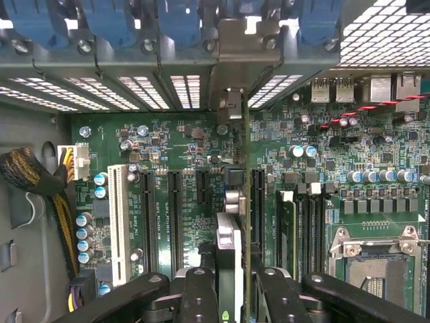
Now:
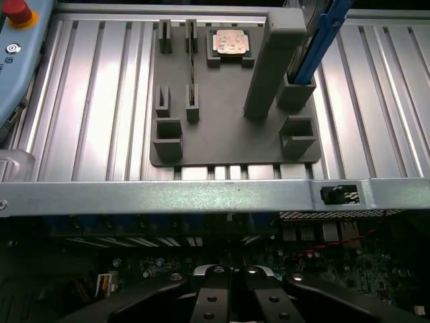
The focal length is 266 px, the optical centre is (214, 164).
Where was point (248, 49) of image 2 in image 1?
out of view
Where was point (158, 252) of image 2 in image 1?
[141, 117]
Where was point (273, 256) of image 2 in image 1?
[293, 123]
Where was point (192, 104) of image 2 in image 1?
out of view
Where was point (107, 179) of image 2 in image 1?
hidden
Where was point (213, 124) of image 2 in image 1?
out of view
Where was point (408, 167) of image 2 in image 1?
out of view
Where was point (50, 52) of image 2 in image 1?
out of view
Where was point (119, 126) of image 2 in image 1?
out of view
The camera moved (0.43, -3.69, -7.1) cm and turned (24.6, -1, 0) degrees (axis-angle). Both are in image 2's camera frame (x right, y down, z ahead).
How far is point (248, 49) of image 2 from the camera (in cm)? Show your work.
Same point in image 1: out of view, so can't triangulate
Depth ≈ 36.5 cm
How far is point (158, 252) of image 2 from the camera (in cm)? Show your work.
Same point in image 1: (141, 117)
Lens distortion: small
Corrected for the turn = (141, 117) rotated by (-24.6, 1, 0) degrees = (145, 233)
Disparity in y = 233 - 252 = -19 px
Pixels from centre = 233 - 164 = 69 px
Depth = (focal length × move down - pixels from centre × move ahead) / disparity = (266 × (-3.69) - 69 × (-7.1)) / (-19) = (-981.54 - (-489.9)) / (-19) = -491.64 / (-19) = 25.9 cm
